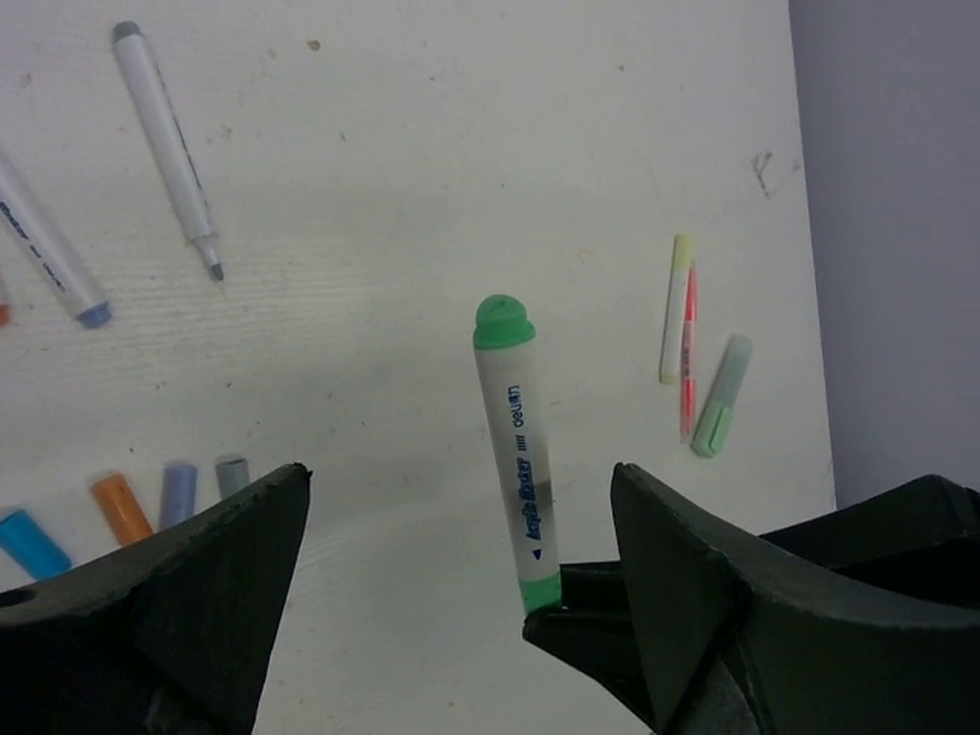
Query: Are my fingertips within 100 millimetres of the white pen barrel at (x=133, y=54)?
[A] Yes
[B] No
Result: [B] No
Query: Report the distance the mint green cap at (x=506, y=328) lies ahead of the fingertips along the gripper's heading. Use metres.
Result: 0.009 metres
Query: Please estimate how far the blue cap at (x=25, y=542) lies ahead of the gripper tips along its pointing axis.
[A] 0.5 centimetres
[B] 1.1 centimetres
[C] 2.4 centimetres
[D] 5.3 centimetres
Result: [C] 2.4 centimetres
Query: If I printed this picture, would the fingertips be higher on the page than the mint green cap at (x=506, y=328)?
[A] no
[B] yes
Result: [A] no
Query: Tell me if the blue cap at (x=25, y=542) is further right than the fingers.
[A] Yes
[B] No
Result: [B] No
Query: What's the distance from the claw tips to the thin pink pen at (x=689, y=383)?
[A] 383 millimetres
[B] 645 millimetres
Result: [A] 383 millimetres
